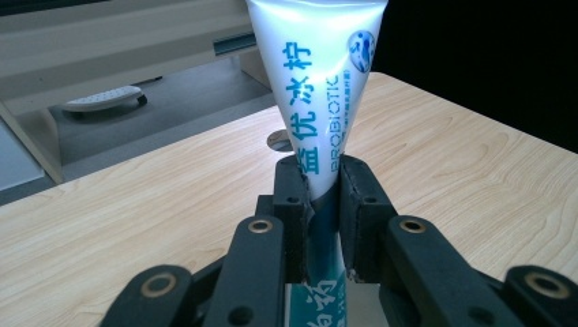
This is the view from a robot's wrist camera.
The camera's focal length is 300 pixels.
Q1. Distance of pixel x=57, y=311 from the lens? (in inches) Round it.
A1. 9 in

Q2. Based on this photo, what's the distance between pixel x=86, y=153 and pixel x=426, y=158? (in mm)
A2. 1561 mm

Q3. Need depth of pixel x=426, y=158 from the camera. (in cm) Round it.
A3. 34 cm

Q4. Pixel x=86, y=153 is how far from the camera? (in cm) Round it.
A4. 141 cm

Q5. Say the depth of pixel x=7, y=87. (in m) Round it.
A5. 1.01 m

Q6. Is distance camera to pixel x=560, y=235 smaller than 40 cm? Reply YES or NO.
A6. YES

